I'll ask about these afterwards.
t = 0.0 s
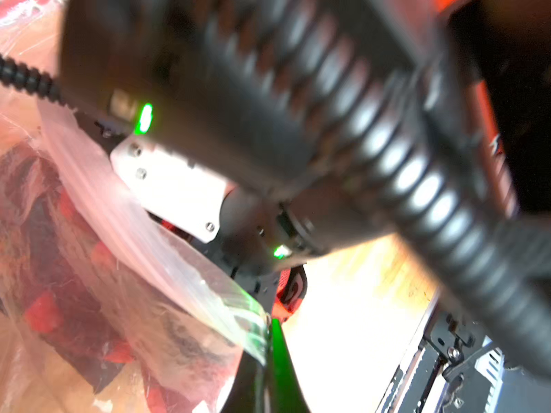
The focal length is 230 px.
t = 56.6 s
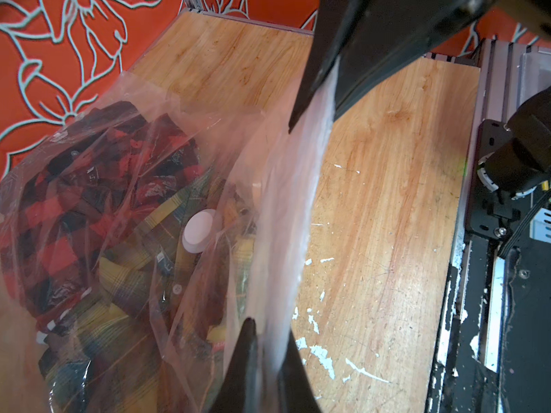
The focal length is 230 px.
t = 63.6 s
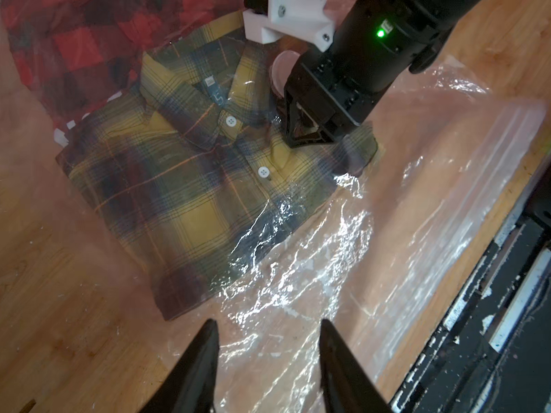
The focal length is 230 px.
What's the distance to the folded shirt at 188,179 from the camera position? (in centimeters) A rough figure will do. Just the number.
24
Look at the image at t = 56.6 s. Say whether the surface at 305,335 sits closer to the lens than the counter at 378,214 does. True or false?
True.
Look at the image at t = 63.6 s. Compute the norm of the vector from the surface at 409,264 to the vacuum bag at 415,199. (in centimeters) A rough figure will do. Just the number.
7
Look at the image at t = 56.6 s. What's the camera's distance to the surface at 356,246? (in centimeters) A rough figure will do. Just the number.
33
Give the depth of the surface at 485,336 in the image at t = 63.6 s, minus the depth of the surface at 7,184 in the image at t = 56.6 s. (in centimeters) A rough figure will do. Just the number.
-12
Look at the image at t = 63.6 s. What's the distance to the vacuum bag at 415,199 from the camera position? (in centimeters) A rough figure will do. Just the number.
29
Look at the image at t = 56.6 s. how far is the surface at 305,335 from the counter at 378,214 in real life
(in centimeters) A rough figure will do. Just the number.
19
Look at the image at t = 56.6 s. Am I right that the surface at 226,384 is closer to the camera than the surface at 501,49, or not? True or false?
True.
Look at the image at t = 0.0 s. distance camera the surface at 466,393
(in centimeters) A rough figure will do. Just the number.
32
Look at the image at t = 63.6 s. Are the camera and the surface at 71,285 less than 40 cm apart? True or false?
True.
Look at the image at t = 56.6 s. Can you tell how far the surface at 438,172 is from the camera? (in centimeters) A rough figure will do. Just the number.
37
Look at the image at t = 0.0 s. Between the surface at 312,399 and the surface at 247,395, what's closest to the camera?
surface at 247,395
